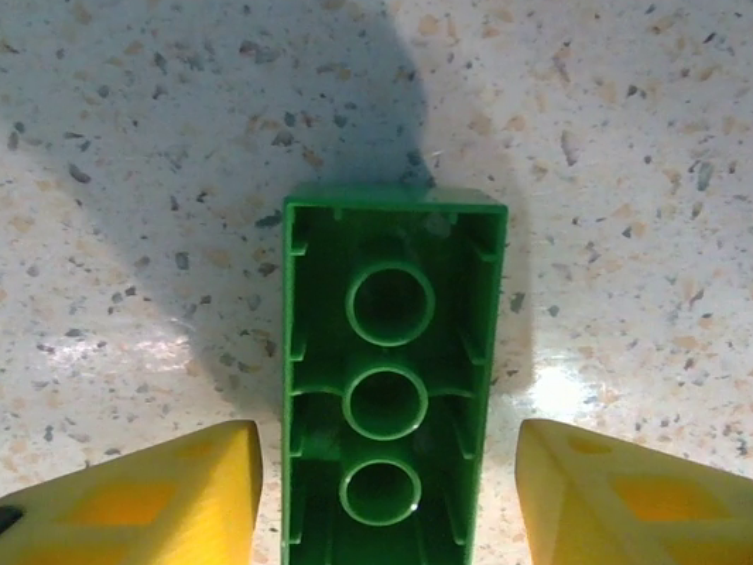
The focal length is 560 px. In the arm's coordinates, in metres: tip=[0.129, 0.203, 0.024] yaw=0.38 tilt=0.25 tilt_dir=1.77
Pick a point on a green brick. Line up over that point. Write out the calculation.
Green brick: pixel (390, 382)
Spot straight below the gripper: (388, 449)
Error right in the image ≈ 0.000 m
Error up in the image ≈ 0.011 m
Image right, in the arm's axes = (cos(yaw), sin(yaw)) = (cos(0.38), sin(0.38)) = (0.929, 0.371)
Image up, in the arm's axes = (-sin(yaw), cos(yaw)) = (-0.371, 0.929)
Move = error right · image right + error up · image up = 0.000 · (0.929, 0.371) + 0.011 · (-0.371, 0.929) = (-0.004, 0.010) m
Target = tip + move = (0.129, 0.203) + (-0.004, 0.010) = (0.125, 0.213) m
Length of the move = √((-0.004)² + 0.010²) = 0.011 m
Lined up already (within 0.02 m)? 0.011 < 0.02, so yes
